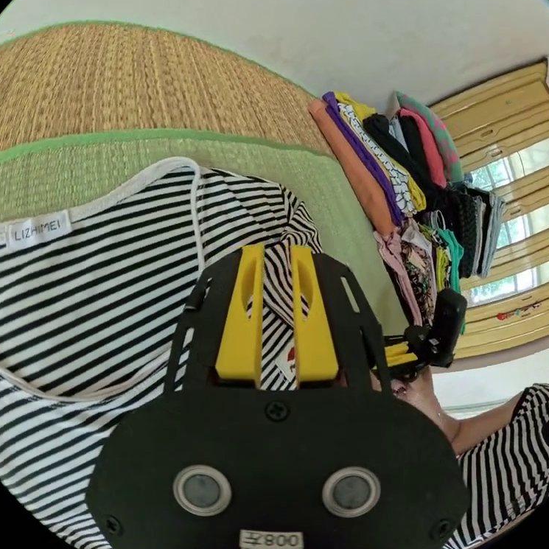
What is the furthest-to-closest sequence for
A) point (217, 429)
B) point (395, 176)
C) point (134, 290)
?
point (395, 176), point (134, 290), point (217, 429)

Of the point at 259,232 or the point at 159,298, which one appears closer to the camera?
the point at 159,298

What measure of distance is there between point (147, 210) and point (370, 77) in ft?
3.359

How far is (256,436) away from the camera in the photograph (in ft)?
0.148

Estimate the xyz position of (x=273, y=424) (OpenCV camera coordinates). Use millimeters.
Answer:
(0, 40, 48)

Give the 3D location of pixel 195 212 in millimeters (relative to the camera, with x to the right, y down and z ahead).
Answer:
(-90, -69, 218)

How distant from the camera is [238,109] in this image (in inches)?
11.89

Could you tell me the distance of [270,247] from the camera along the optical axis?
11.19 inches

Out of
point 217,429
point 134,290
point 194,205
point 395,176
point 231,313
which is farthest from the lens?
point 395,176

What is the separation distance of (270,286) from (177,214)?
14.4 centimetres

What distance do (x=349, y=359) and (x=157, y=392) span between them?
17.7cm

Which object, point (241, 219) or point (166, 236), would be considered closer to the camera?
point (166, 236)

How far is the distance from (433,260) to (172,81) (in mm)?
843

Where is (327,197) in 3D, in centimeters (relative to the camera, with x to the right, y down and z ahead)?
(12.1, -17.2, 44.0)

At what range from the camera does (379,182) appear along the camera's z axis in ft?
1.675

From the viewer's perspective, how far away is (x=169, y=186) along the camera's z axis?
20.3 centimetres

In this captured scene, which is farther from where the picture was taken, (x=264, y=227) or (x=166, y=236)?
(x=264, y=227)

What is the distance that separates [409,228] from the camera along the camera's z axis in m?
0.692

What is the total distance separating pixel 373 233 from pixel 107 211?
2.155 ft

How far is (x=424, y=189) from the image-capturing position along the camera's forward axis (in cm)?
45.7

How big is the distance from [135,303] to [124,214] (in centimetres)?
8.7

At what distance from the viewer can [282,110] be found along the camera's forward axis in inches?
16.22

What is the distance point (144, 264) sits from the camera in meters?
0.176
